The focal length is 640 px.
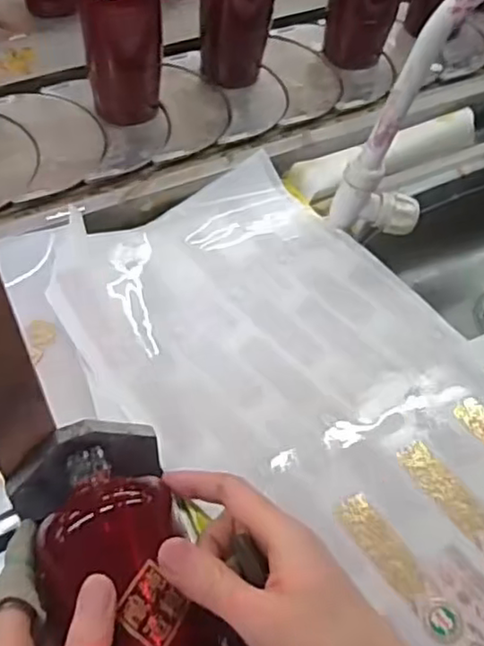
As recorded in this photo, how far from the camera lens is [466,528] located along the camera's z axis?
1.613ft

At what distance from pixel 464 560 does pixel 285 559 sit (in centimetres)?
20.5

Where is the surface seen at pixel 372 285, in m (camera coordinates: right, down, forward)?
(0.121, -0.037, 0.611)

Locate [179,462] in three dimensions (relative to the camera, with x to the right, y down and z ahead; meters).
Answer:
(-0.048, 0.103, 0.493)

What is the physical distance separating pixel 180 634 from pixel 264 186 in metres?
0.454

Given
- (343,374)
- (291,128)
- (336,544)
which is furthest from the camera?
(291,128)

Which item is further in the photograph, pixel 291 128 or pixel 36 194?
pixel 291 128

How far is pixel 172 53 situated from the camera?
78.9cm

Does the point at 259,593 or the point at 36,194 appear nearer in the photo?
the point at 259,593

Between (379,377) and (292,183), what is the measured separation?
0.243 meters

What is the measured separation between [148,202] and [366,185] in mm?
214

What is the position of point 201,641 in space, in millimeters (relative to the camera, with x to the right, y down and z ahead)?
(-23, 168, 357)

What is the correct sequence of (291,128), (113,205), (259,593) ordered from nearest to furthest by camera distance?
(259,593) → (113,205) → (291,128)

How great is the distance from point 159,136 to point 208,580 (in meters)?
0.516

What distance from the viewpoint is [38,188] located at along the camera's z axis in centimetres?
64.6

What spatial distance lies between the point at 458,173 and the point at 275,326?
33.6cm

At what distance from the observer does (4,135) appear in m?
0.693

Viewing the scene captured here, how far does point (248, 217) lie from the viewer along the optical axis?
0.654 metres

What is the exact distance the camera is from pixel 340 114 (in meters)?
0.750

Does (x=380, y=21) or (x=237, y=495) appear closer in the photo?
(x=237, y=495)

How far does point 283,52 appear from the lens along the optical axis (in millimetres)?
800

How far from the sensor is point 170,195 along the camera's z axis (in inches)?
25.51

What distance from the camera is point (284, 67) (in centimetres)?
79.2
